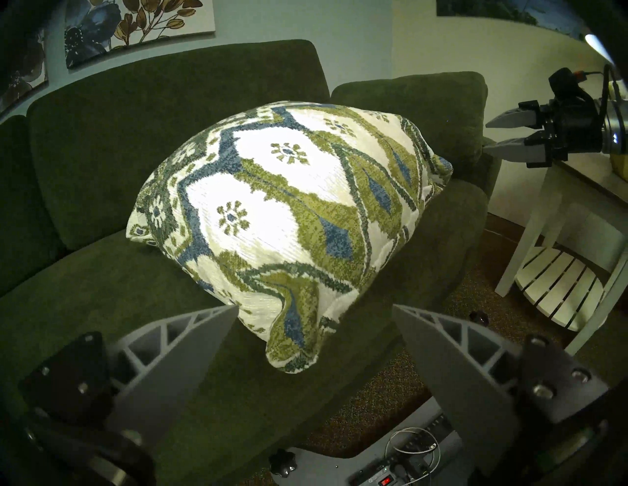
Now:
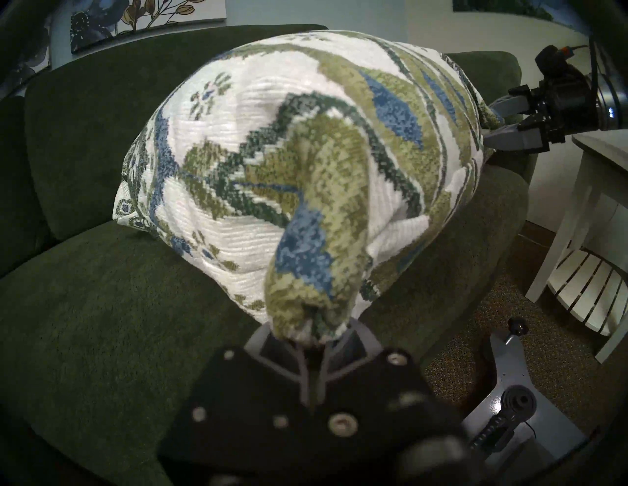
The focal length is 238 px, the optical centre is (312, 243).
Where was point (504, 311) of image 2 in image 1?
[473, 305]
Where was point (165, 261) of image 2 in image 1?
[176, 273]
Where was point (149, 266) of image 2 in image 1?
[164, 276]
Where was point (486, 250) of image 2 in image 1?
[437, 257]
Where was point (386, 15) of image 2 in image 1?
[372, 20]
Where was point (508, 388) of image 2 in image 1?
hidden
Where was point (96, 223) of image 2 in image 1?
[106, 234]
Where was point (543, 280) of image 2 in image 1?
[511, 276]
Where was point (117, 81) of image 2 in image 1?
[118, 105]
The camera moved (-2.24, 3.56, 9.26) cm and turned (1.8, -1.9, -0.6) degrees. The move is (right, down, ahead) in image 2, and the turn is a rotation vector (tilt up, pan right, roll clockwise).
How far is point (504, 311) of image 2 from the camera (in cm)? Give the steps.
Same point in image 1: (473, 305)
Lens distortion: too large to triangulate
Depth by eye ≈ 78.6 cm
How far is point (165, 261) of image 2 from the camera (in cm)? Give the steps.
Same point in image 1: (176, 273)
Lens distortion: too large to triangulate
Depth by eye ≈ 29.9 cm
